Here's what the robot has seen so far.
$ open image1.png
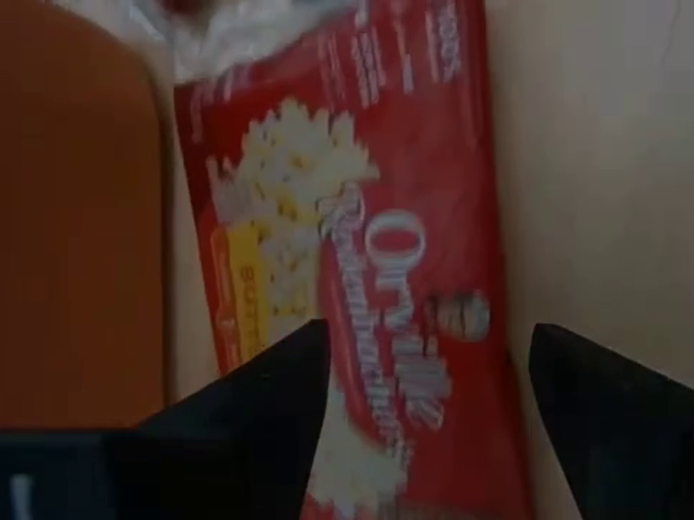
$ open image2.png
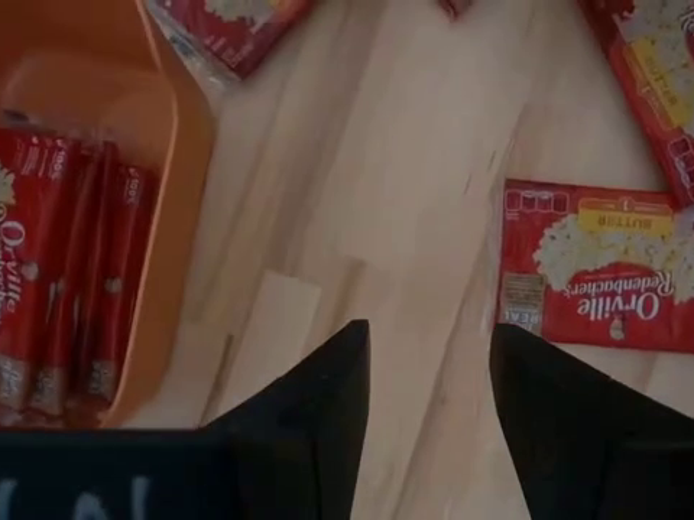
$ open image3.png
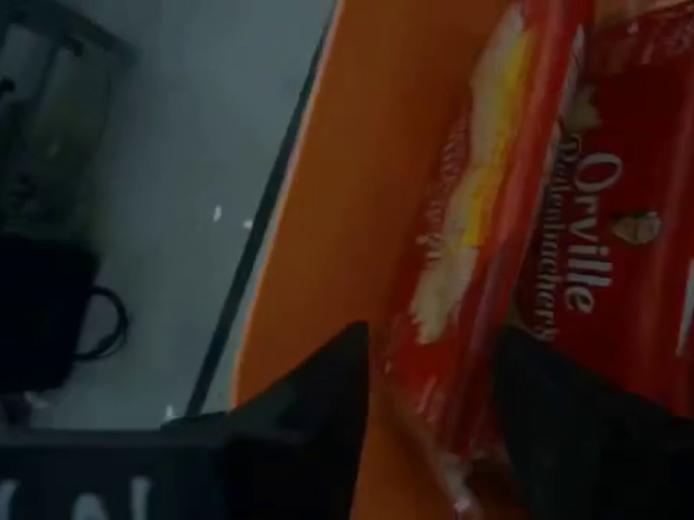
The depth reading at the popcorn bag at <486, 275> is 0.112 m.
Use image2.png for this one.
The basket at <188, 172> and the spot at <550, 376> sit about 0.264 m from each other.
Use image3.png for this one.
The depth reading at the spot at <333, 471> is 0.067 m.
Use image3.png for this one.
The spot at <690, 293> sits 0.122 m from the camera.
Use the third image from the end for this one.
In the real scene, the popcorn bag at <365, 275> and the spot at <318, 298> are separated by 0.018 m, point to point.
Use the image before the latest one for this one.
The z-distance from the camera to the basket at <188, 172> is 0.293 m.
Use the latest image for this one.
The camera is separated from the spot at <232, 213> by 1.688 m.
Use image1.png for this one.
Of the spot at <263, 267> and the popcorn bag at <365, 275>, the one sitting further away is the spot at <263, 267>.
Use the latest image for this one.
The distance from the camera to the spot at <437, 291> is 0.134 m.
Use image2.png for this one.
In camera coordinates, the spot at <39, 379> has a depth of 0.291 m.
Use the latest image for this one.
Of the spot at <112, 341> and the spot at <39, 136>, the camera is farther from the spot at <39, 136>.
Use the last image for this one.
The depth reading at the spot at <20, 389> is 1.980 m.
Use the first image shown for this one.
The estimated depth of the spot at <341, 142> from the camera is 0.131 m.
